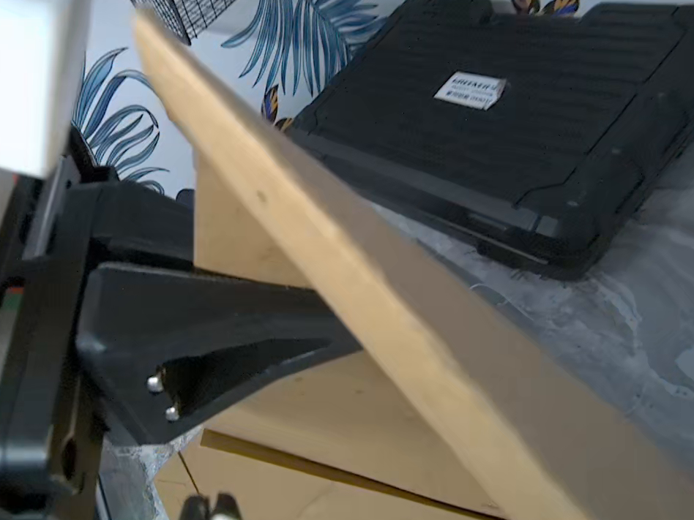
Prompt: Where along the depth axis is the surface at x=277, y=311, counting from the camera? Tell me briefly.
Response: Close to 0.128 meters.

Prompt: I need to know which is nearer the camera, the surface at x=687, y=176 or the surface at x=10, y=401. Answer in a sentence.
Response: Pretty sure it's the surface at x=10, y=401.

Prompt: Which one is closer up, the surface at x=522, y=266 or the surface at x=75, y=506? Answer in a sentence.
Response: The surface at x=75, y=506 is closer to the camera.

Prompt: I'd like the distance from the camera to the surface at x=675, y=262. Answer in a sentence.
Response: That's 0.503 meters.

